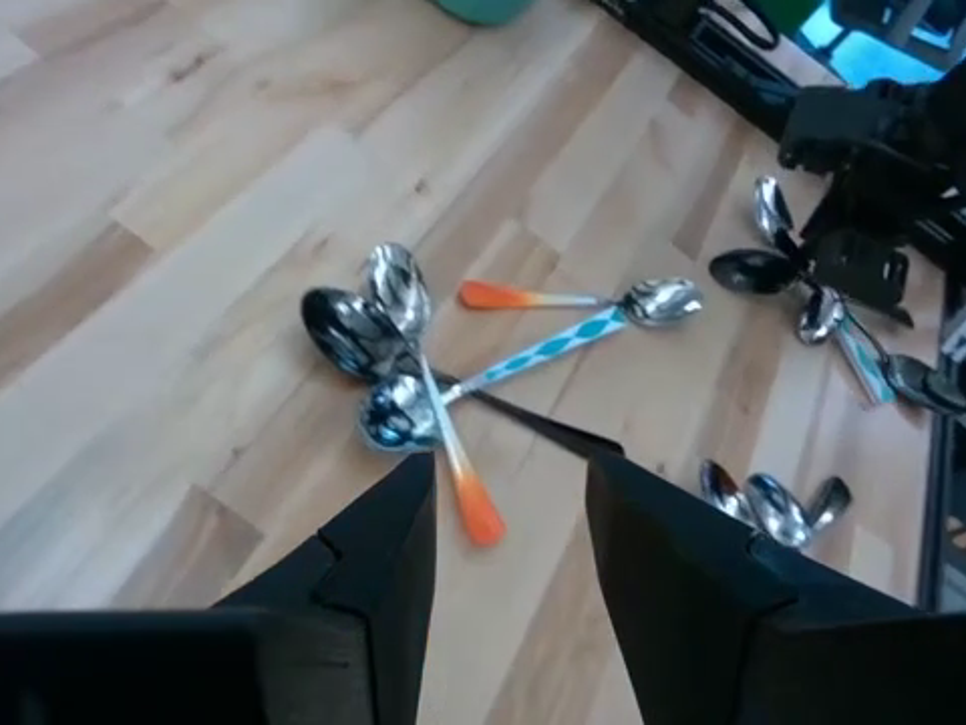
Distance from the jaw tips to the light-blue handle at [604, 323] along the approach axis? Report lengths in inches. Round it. 12 inches.
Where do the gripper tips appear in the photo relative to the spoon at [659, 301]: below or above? Below.
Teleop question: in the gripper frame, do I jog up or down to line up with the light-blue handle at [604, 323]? Down.
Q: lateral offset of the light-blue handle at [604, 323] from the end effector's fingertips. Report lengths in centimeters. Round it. Right: 9 centimeters.
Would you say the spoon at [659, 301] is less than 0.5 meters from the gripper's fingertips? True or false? True.
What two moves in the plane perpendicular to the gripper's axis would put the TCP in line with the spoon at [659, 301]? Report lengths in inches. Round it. Right: 5 inches / down: 2 inches.
